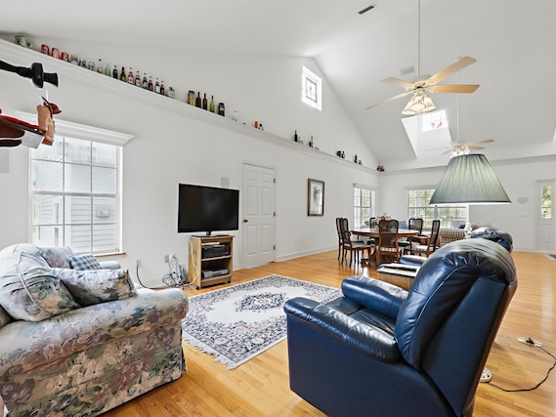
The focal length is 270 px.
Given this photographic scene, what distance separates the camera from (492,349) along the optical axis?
2342 mm

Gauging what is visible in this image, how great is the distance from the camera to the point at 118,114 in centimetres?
340

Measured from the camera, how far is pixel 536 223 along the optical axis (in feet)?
23.8

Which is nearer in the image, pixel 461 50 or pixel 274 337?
pixel 274 337

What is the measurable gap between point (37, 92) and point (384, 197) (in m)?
9.65

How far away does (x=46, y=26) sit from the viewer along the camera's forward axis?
267cm

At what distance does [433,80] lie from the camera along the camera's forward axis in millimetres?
3391

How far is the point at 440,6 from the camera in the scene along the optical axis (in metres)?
4.88

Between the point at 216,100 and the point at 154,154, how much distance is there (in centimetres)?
154

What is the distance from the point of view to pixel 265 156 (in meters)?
5.48

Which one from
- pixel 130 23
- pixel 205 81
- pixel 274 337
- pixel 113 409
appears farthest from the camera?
pixel 205 81

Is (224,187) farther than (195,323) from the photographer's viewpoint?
Yes

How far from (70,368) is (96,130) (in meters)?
2.76

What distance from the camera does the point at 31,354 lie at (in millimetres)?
1209

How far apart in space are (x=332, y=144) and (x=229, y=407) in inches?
270

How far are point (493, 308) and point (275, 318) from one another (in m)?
2.21

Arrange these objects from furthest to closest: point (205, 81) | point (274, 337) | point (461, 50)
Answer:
1. point (461, 50)
2. point (205, 81)
3. point (274, 337)

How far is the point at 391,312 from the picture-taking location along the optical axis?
1.84 meters

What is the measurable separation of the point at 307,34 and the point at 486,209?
6.86 m

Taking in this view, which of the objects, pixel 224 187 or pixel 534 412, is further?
pixel 224 187

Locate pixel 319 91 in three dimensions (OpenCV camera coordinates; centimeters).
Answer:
(106, -307, 702)

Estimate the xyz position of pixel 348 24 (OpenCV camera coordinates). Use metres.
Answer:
(1.22, -3.21, 4.71)

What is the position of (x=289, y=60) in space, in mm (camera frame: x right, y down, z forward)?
(251, -3328, 5985)
